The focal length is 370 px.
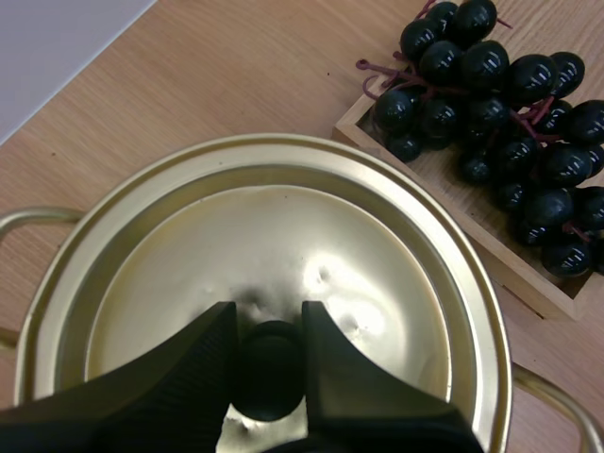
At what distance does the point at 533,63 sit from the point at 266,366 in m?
0.164

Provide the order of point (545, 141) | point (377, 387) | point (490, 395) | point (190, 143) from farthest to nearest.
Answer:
point (190, 143) → point (545, 141) → point (490, 395) → point (377, 387)

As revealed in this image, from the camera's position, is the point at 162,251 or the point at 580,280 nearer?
the point at 162,251

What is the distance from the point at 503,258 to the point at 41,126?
0.905 feet

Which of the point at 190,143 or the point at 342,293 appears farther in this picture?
the point at 190,143

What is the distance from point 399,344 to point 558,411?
0.131 meters

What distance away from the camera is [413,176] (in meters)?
0.196

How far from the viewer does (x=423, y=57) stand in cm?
17.7

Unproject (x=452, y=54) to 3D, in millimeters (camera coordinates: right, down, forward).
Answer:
(68, -77, 169)

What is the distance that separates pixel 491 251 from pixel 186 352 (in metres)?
0.161

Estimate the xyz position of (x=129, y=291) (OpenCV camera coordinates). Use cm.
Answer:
(-6.8, 2.7, 14.0)

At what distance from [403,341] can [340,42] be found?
0.188 metres

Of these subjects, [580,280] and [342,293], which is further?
[580,280]

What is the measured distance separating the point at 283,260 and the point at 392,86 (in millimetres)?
121

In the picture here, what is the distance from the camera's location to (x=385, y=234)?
0.473 feet

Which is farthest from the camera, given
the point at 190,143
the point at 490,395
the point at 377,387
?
the point at 190,143

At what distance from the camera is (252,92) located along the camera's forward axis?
0.752ft

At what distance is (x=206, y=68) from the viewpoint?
231mm

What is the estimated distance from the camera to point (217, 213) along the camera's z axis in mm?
145

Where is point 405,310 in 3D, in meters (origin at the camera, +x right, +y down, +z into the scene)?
(0.038, 0.034, 0.141)

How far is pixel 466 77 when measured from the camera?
164 mm

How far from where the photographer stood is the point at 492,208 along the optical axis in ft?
0.684

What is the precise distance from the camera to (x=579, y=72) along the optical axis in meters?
0.169
